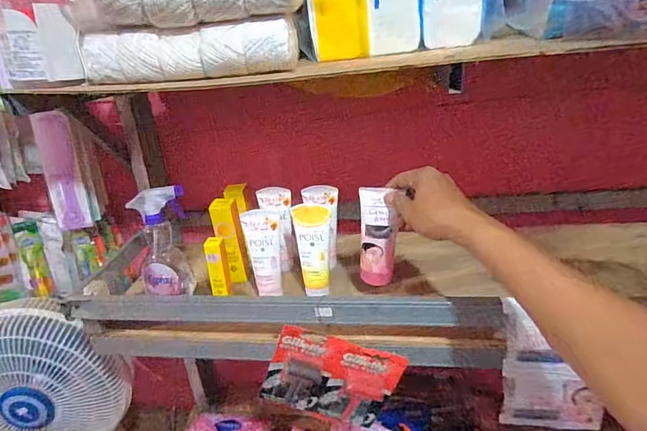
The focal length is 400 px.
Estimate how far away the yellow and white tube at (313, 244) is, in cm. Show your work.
Edges: (310, 204), (310, 296)
Actual span ≈ 14.0 cm
Span in the image = 296 − 204 = 92 px
Depth = focal length × actual span / span in the image = 400 × 14.0 / 92 = 60.9 cm
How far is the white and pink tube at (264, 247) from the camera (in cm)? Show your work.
Edges: (258, 209), (263, 296)
Actual span ≈ 13.5 cm
Span in the image = √((263 − 258)² + (296 − 209)²) = 87 px
Depth = focal length × actual span / span in the image = 400 × 13.5 / 87 = 62.1 cm
